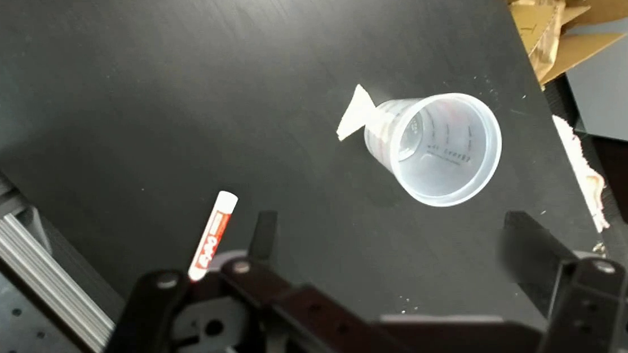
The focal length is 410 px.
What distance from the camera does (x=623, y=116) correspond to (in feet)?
4.440

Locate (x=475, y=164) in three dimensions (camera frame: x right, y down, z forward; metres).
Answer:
(0.143, -0.010, 0.367)

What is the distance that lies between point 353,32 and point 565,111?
1434 millimetres

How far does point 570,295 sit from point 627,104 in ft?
5.087

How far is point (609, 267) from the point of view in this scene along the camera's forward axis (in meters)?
0.116

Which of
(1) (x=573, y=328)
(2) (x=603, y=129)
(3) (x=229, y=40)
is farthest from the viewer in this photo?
(2) (x=603, y=129)

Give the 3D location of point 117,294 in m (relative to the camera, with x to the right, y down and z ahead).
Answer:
(-0.202, 0.122, 0.424)

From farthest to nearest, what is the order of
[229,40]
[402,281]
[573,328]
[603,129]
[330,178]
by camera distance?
[603,129], [402,281], [330,178], [229,40], [573,328]

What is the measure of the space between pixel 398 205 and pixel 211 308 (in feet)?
1.257

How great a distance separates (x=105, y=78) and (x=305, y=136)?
0.191m

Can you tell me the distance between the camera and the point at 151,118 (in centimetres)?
38.3

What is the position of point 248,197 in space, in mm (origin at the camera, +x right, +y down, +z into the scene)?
(-68, 21, 427)

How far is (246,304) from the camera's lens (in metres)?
0.105

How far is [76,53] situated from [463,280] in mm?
491

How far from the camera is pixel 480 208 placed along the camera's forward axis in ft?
1.653

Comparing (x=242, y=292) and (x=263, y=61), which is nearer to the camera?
(x=242, y=292)

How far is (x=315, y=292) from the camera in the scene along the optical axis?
9.6 centimetres

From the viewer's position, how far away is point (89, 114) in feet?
1.210

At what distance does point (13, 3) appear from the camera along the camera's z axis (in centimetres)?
33.7

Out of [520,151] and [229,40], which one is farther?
[520,151]

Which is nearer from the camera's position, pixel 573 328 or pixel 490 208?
pixel 573 328

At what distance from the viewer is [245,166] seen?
16.43 inches
